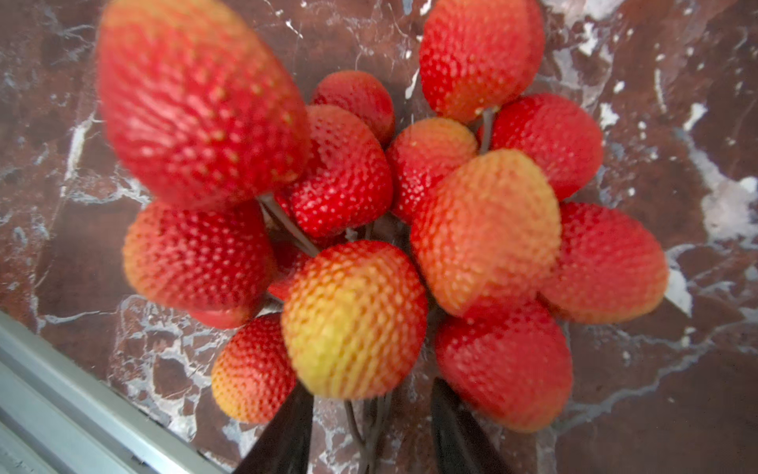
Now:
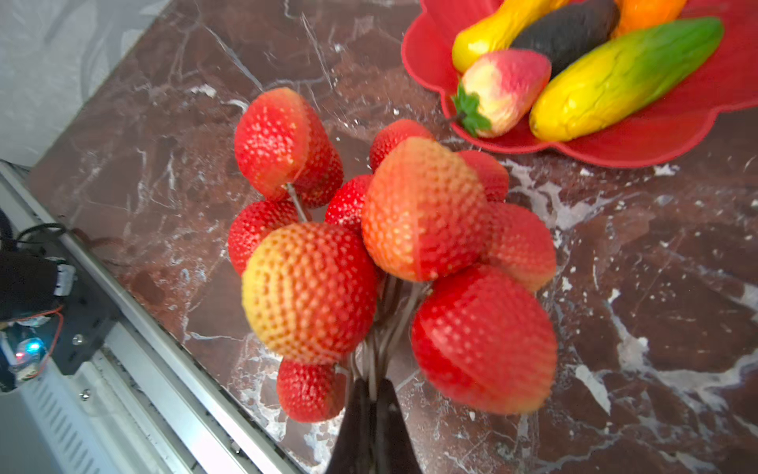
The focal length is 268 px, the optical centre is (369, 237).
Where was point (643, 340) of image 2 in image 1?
[749, 182]
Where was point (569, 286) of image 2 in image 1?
[613, 117]
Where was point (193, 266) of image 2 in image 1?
[28, 221]
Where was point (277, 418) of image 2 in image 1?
[182, 411]
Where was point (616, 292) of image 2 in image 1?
[699, 108]
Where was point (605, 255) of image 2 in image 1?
[677, 48]
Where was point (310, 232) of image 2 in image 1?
moved
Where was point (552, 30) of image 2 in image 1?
out of view
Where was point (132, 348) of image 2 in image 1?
out of view
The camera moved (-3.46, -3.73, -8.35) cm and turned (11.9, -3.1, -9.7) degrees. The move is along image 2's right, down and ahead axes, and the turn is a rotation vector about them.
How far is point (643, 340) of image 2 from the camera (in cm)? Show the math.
In image 1: (749, 182)
Lens distortion: small
Corrected for the turn = (749, 182) rotated by (-11.9, 3.1, 9.7) degrees = (797, 307)
Shift in x = 797 - 643 = 154 px
Pixels from centre = 797 - 369 = 428 px
Depth = (focal length * move right - pixels from centre * move ahead) / shift = (268 * (-3.46) - 428 * (-8.35)) / 154 = (-927.28 - (-3573.8)) / 154 = 2646.52 / 154 = 17.2 cm
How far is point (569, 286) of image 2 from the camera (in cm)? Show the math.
In image 1: (613, 117)
Lens distortion: small
Corrected for the turn = (613, 117) rotated by (-11.9, 3.1, 9.7) degrees = (639, 217)
Shift in x = 639 - 569 = 70 px
Pixels from centre = 639 - 369 = 270 px
Depth = (focal length * move right - pixels from centre * move ahead) / shift = (268 * (-3.46) - 270 * (-8.35)) / 70 = (-927.28 - (-2254.5)) / 70 = 1327.22 / 70 = 19.0 cm
